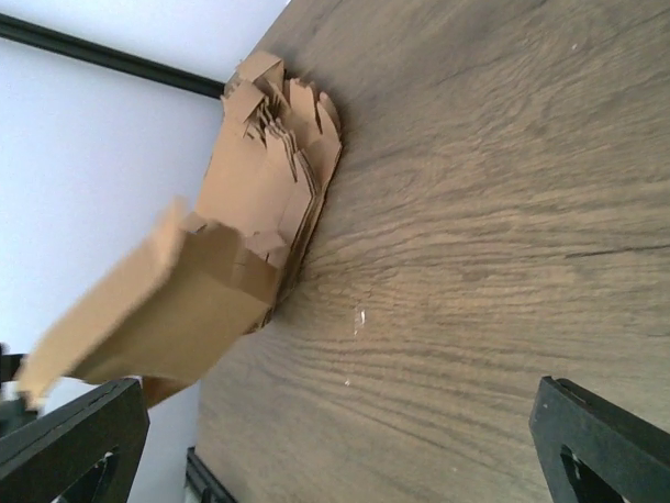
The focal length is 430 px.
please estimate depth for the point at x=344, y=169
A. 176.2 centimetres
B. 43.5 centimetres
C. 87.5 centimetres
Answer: B
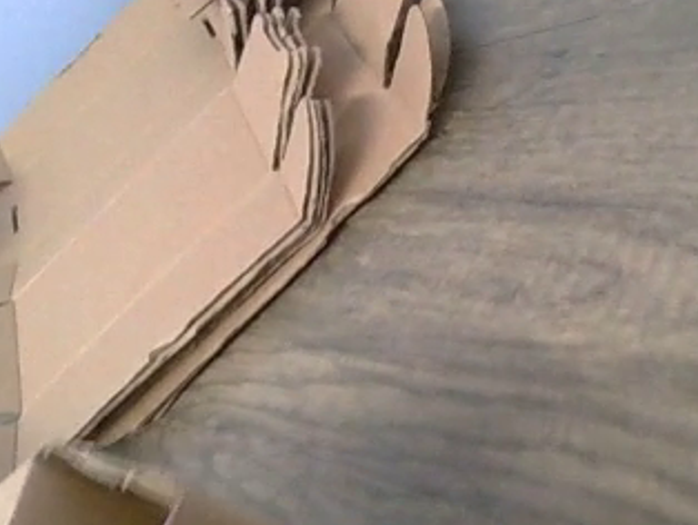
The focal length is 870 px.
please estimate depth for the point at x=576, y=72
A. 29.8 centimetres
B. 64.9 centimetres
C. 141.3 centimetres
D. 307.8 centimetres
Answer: A
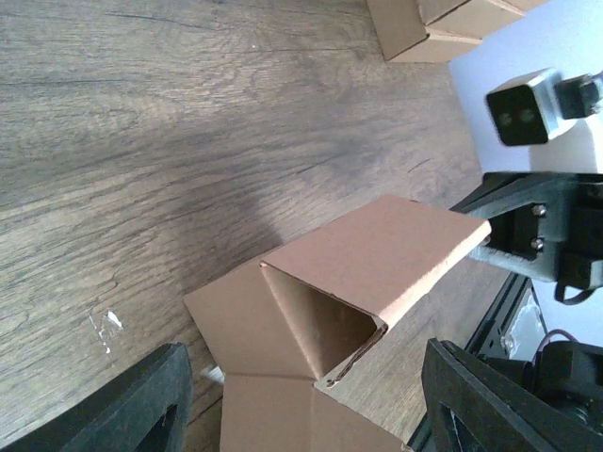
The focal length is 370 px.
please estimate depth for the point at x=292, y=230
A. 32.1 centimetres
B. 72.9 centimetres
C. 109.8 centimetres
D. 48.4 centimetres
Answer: A
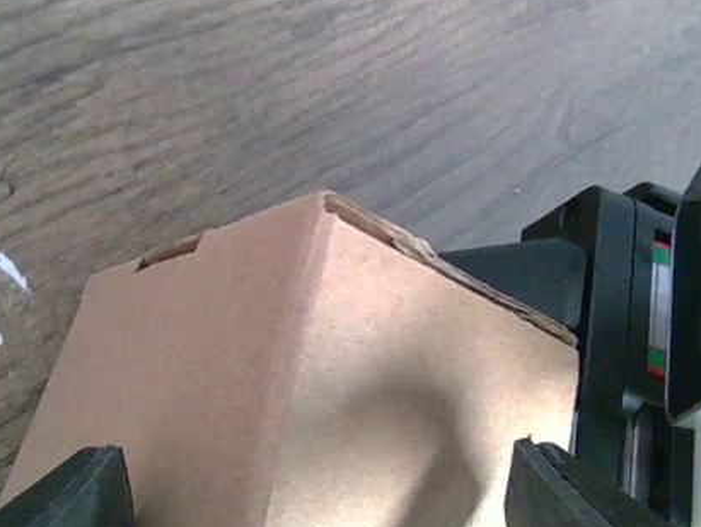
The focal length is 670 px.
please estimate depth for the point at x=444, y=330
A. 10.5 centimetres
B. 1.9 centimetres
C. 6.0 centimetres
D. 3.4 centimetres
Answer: A
